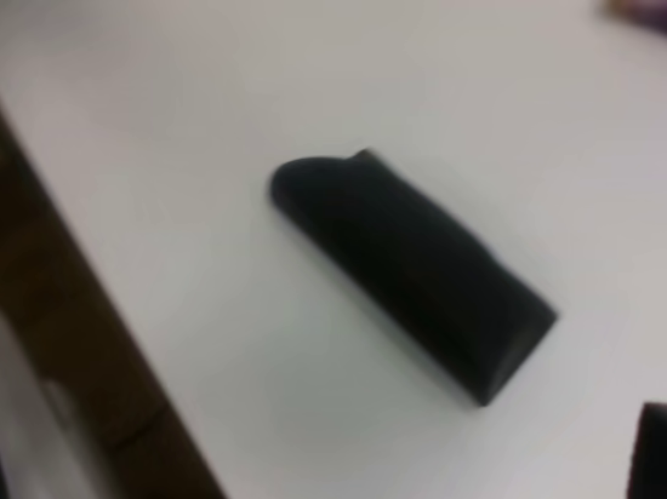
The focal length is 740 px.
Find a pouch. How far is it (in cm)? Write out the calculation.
Location: (417, 271)
Edges: (371, 297), (451, 216)
Apparent size = √((451 - 371)² + (297 - 216)²) = 114 px
Physical size ≈ 6.0 cm
Depth = focal length · physical size / apparent size = 740 · 6.0 / 114 = 38.9 cm
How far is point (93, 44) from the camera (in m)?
0.487
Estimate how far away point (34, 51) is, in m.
0.486
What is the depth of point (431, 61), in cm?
46.5
